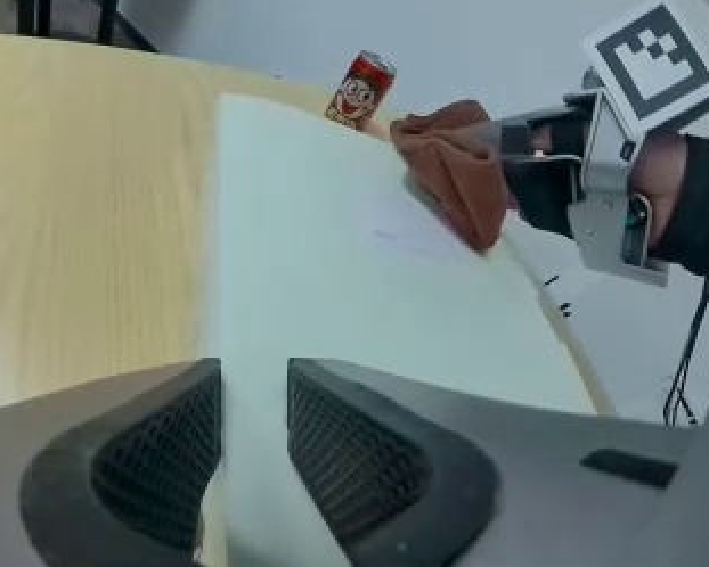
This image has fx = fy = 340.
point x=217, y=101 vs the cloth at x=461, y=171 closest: The cloth at x=461, y=171.
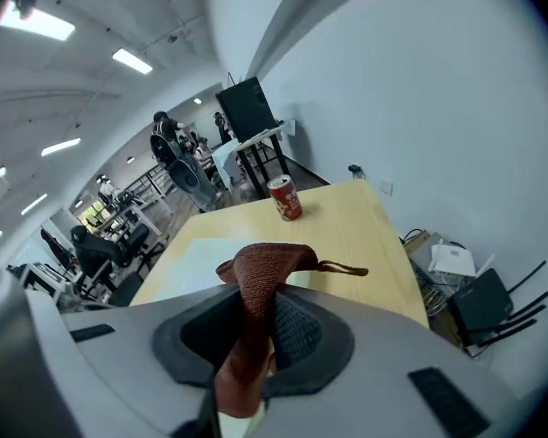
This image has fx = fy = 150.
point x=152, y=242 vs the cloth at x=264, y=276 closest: The cloth at x=264, y=276.
